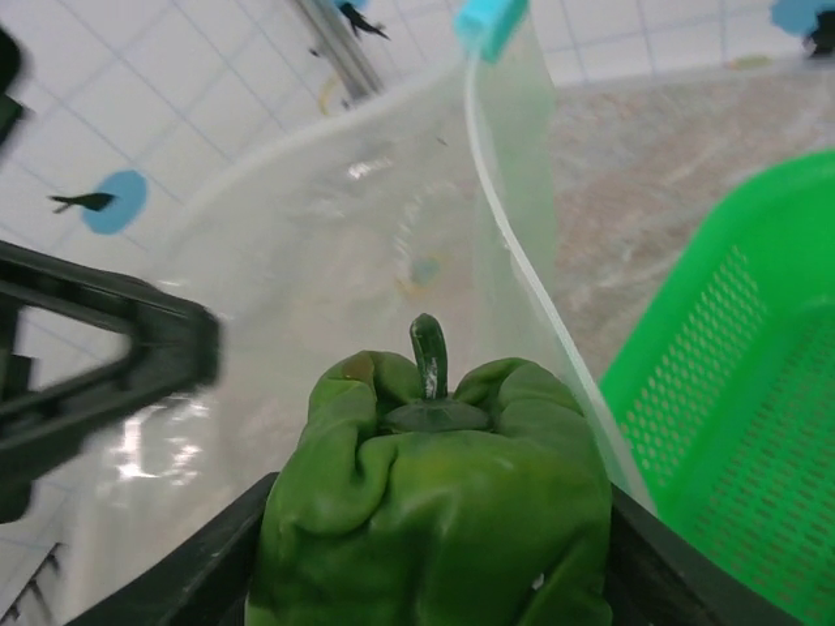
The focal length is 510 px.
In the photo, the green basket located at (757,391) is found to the right of the gripper.
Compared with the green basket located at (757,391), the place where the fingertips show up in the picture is lower.
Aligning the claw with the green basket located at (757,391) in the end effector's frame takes 20.2 cm to the right and 10.7 cm down.
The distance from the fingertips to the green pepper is 2.8 cm.
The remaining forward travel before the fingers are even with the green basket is 19.1 cm.
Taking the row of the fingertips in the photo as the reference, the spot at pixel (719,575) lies below it.
